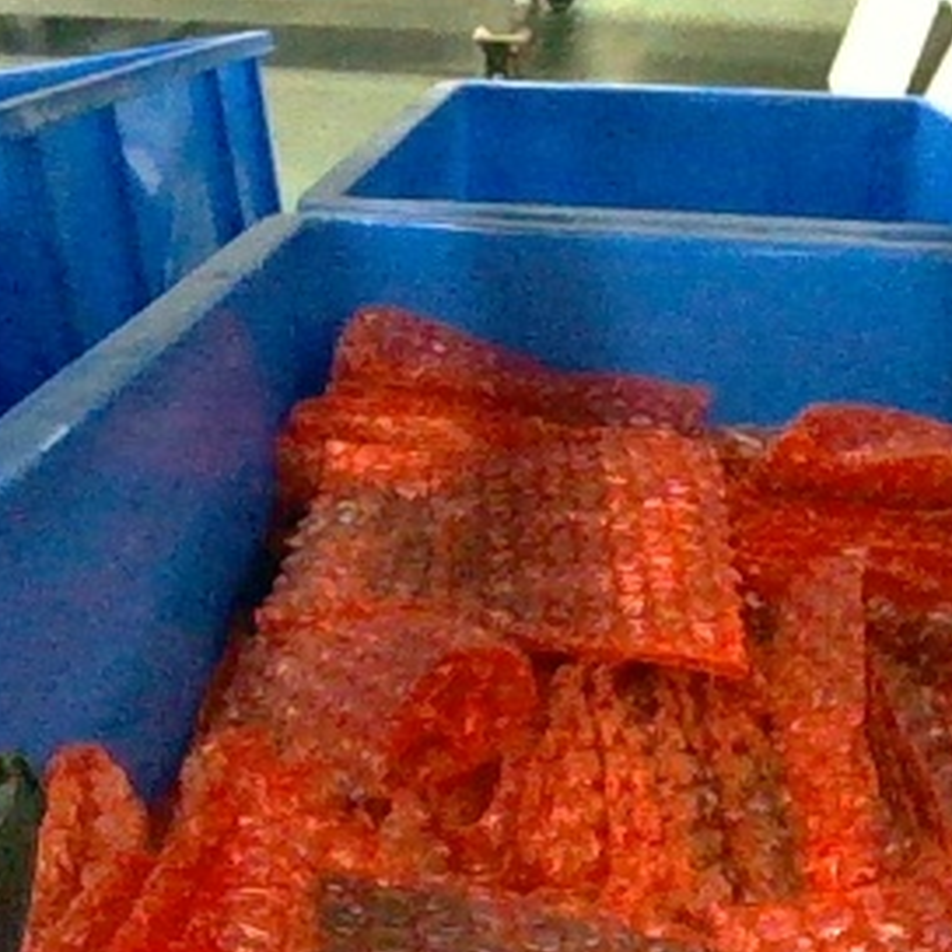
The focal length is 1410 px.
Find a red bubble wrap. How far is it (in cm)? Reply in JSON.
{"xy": [390, 351], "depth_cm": 52.4}
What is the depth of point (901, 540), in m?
0.46
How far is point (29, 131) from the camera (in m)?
0.63
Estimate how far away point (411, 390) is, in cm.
52.0
